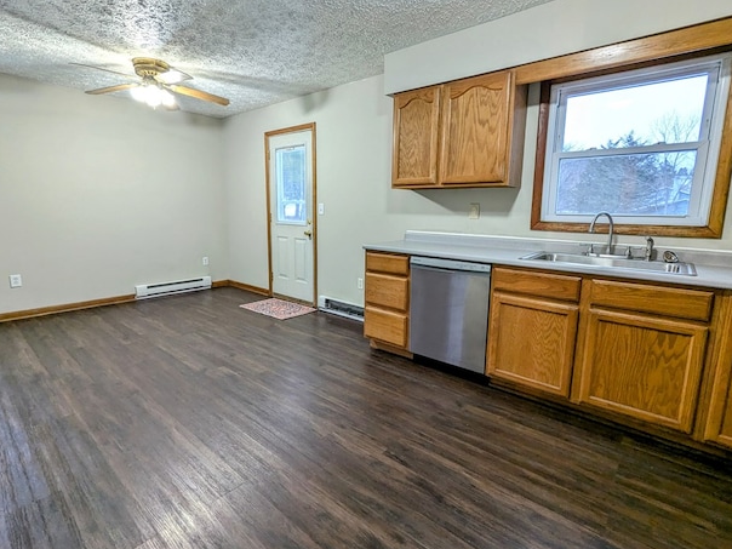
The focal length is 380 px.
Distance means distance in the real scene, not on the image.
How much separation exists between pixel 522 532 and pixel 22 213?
480 centimetres

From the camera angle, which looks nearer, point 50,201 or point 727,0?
point 727,0

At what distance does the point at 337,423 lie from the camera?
6.75 ft

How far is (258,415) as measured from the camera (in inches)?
84.1

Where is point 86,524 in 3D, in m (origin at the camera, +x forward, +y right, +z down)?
(1.40, -1.03, 0.92)

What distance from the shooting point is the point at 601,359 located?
1.98m

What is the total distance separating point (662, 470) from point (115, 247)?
509 cm

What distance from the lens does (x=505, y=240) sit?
2.75 metres

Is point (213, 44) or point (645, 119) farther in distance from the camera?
point (213, 44)

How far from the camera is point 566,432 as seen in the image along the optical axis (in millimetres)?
2007

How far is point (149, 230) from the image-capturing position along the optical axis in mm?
4568

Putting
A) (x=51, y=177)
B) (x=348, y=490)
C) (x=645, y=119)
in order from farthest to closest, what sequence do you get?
1. (x=51, y=177)
2. (x=645, y=119)
3. (x=348, y=490)

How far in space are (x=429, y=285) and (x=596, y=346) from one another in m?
1.05

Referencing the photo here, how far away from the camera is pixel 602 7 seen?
6.67 feet

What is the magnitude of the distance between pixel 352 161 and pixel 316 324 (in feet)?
5.40

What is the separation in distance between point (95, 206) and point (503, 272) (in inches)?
169

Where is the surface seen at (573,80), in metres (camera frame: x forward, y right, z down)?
(2.39, 1.34, -1.25)

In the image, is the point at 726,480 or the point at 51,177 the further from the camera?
the point at 51,177

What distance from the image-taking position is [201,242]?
16.7 feet

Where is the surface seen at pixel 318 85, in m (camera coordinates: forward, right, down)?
(3.70, -0.47, -1.88)

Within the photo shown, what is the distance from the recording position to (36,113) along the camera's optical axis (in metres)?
3.65

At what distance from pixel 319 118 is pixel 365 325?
229 cm

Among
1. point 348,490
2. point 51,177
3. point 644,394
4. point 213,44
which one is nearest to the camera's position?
point 348,490
